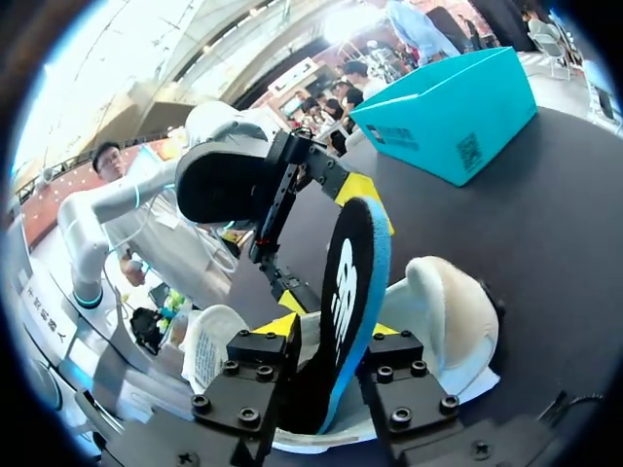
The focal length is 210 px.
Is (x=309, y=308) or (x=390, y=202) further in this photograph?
(x=390, y=202)

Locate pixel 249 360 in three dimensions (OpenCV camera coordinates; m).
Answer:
(-0.028, 0.044, 0.061)

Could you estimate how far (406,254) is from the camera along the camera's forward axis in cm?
24.4

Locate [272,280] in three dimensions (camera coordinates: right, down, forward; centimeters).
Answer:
(-5.0, 3.8, 18.3)

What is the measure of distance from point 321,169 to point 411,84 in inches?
22.52

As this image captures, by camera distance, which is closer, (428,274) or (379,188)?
(428,274)

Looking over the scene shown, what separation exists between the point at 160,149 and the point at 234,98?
3382 mm

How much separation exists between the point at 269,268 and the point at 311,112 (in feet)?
12.269

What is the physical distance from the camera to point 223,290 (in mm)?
911

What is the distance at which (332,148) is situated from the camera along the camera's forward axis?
2.527 m

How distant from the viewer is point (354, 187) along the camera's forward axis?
4.58 inches

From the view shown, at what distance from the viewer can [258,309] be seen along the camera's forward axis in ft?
1.340

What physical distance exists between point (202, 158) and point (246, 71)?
7.520 m

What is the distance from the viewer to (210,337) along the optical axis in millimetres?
96

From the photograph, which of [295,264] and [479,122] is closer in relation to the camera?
[479,122]

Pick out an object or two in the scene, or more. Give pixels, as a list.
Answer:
- black blue-edged insole (352, 282)

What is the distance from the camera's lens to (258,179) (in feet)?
0.546

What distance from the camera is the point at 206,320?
98 millimetres
